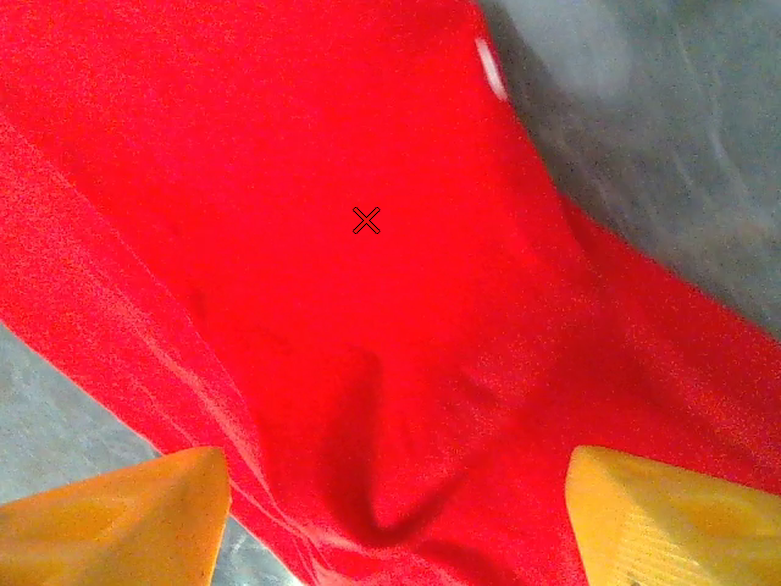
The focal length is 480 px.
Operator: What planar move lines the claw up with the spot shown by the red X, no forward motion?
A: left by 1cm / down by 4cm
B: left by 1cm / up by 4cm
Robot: B
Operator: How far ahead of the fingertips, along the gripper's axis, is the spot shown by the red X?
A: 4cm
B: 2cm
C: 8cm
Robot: A
